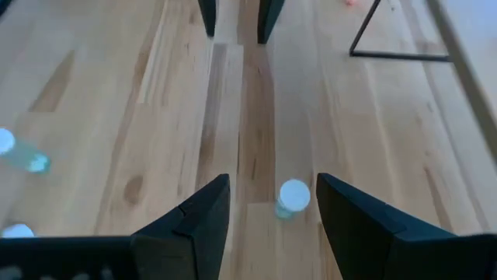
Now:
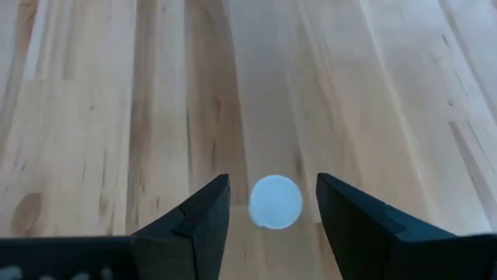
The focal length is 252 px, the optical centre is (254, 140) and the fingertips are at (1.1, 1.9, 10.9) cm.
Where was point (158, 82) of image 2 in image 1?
[221, 114]
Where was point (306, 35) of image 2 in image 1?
[326, 91]
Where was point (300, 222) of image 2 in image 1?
[307, 219]
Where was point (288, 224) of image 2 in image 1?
[300, 218]
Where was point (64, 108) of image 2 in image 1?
[160, 124]
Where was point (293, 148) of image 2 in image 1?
[309, 167]
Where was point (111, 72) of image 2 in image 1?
[191, 104]
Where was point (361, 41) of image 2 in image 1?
[365, 102]
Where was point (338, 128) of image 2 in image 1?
[342, 161]
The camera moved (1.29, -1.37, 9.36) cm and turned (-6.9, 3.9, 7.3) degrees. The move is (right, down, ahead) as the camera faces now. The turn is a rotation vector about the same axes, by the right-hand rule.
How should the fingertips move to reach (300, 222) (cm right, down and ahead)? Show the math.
Match in image 1: (307, 219)
Lens distortion: small
Without the rotation = (307, 219) rotated by (6.9, -3.9, -7.3) degrees = (295, 180)
Shift in y = 180 - 222 = -42 px
Pixels from centre = 180 - 140 = 40 px
Depth = (focal length · move down - pixels from centre · move ahead) / shift = (252 · (-1.37) - 40 · 9.36) / (-42) = (-345.24 - 374.4) / (-42) = -719.64 / (-42) = 17.1 cm
Right of the camera = (x - centre x) · depth / focal length = (300 - 254) · 17.1 / 252 = 3.1 cm
Down from the camera = (y - centre y) · depth / focal length = (222 - 140) · 17.1 / 252 = 5.6 cm
Offset = (right, down, depth) - fingertips = (3.1, 5.6, 17.1) - (1.1, 1.9, 10.9) = (2.0, 3.7, 6.2) cm
Between the fingers? no
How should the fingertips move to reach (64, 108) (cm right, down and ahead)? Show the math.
Match in image 1: (160, 124)
Lens distortion: small
Without the rotation = (160, 124) rotated by (6.9, -3.9, -7.3) degrees = (135, 106)
Shift in x = 135 - 64 = 71 px
Pixels from centre = 135 - 254 = -119 px
Depth = (focal length · move right - pixels from centre · move ahead) / shift = (252 · 1.29 - (-119) · 9.36) / 71 = (325.08 - (-1113.84)) / 71 = 1438.92 / 71 = 20.3 cm
Right of the camera ≈ -15.5 cm
Down from the camera ≈ -2.6 cm
Offset = (right, down, depth) - fingertips = (-15.5, -2.6, 20.3) - (1.1, 1.9, 10.9) = (-16.6, -4.5, 9.4) cm
Between the fingers? no
